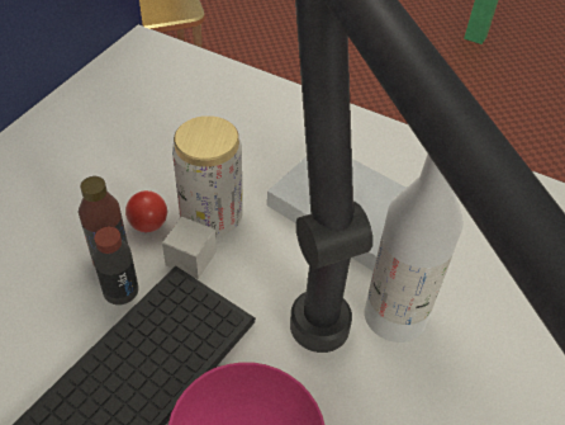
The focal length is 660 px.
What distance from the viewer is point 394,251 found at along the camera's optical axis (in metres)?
0.700

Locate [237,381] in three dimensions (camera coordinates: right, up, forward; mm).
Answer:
(-51, -188, 741)

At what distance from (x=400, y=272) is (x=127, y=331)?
327 mm

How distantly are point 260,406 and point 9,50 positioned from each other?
2.129 ft

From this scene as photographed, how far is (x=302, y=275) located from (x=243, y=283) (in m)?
0.077

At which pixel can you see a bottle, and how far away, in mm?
(114, 267), 769 mm

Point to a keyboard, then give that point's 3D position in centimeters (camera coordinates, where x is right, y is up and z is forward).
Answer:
(120,393), at (-18.1, -20.3, 73.0)

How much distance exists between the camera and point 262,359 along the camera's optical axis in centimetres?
78.6

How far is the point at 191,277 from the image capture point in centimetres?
84.2

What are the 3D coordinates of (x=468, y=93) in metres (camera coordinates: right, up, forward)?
(0.114, 0.073, 0.419)

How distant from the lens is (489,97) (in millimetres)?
2522

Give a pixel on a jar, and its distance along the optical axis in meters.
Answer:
(209, 173), 0.804 meters

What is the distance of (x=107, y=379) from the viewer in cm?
74.4

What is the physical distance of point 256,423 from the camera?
0.731m

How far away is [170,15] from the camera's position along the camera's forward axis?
2009 millimetres

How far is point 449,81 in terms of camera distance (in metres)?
0.420

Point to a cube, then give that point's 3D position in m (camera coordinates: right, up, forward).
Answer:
(189, 246), at (-0.118, -0.043, 0.829)
